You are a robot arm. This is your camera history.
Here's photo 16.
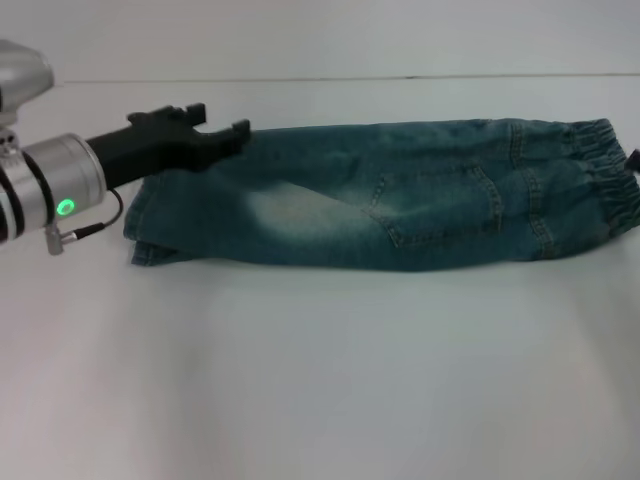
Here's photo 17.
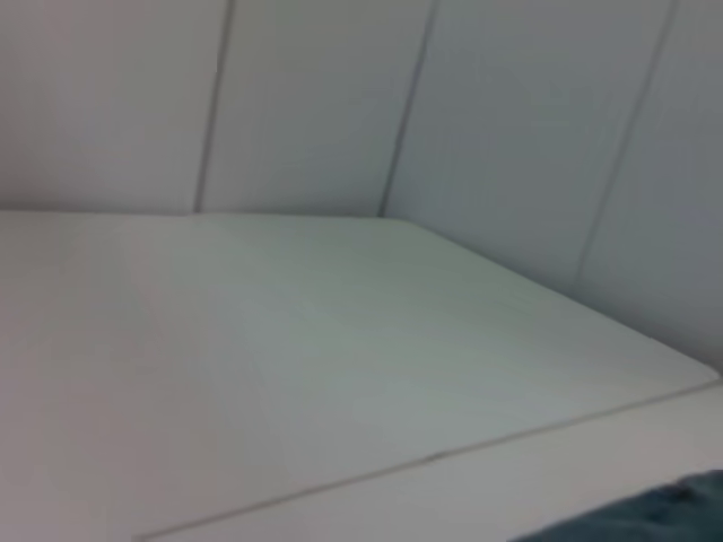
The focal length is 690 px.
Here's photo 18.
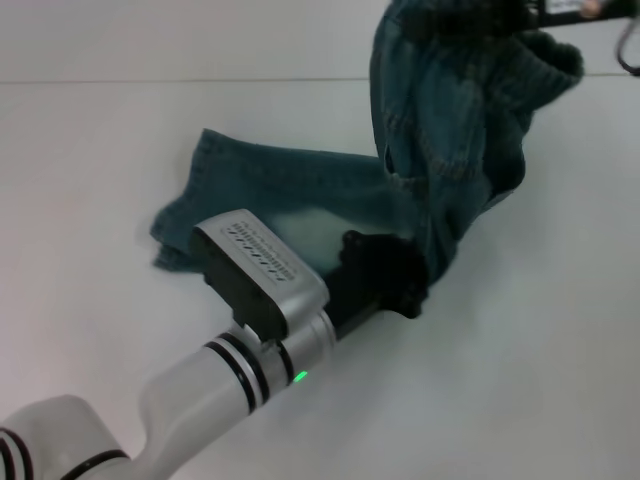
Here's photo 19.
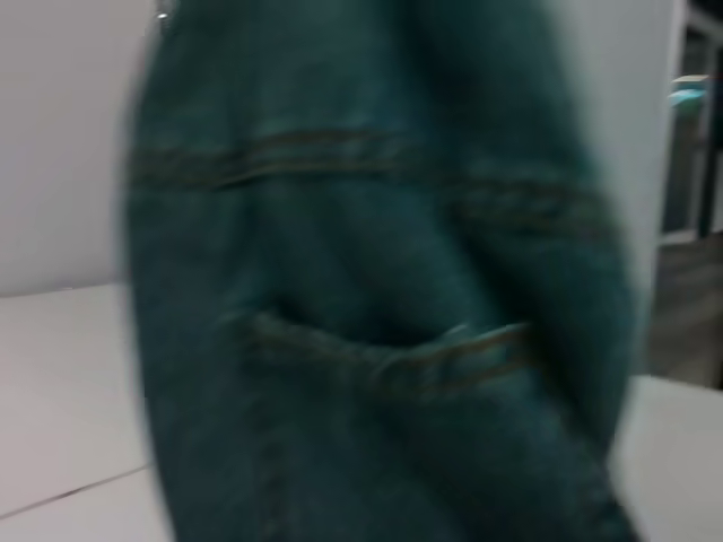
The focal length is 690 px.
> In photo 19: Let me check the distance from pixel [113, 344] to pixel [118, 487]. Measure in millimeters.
337 millimeters
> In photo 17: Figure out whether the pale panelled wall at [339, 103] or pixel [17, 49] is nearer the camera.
Pixel [17, 49]
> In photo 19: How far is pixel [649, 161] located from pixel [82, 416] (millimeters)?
596 millimeters
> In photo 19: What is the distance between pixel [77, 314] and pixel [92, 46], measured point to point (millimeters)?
416 millimeters
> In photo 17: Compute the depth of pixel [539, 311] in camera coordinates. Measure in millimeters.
869 millimeters
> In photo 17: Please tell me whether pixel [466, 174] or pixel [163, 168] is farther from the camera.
Pixel [466, 174]
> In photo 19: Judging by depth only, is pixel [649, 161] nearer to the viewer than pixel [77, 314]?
Yes
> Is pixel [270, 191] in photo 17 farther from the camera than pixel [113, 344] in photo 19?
Yes
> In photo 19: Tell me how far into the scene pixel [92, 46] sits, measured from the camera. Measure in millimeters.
1020 millimeters
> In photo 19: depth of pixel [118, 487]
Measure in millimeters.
418 millimeters
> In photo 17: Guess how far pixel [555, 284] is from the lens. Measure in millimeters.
1009 millimeters
